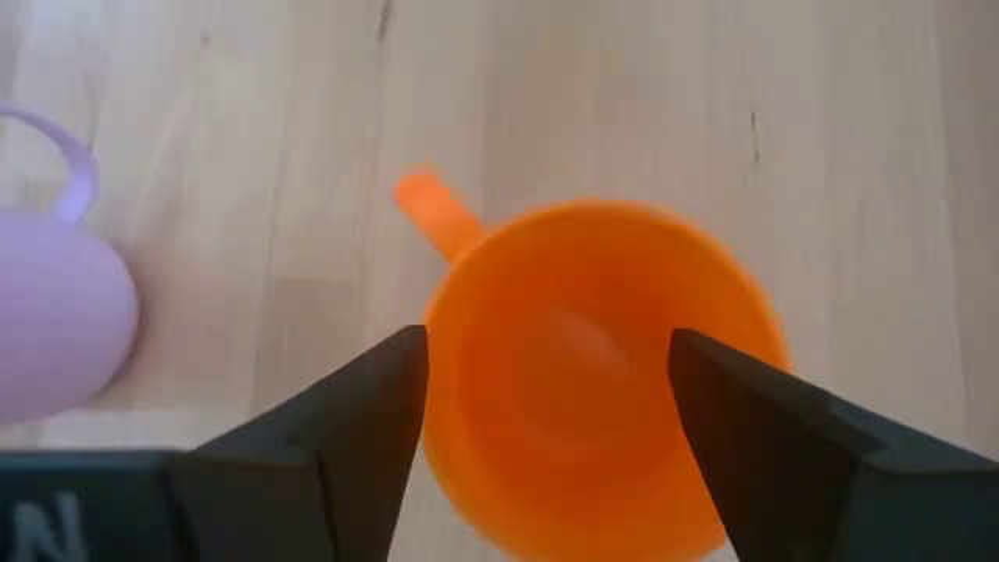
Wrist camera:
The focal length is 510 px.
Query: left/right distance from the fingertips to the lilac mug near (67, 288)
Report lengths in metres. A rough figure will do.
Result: 0.16 m to the left
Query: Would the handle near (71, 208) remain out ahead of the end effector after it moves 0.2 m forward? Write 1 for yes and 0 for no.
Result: 0
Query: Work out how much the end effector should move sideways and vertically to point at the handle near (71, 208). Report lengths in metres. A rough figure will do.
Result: 0.18 m to the left, 0.01 m up
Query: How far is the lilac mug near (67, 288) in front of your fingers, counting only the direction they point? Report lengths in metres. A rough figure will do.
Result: 0.07 m
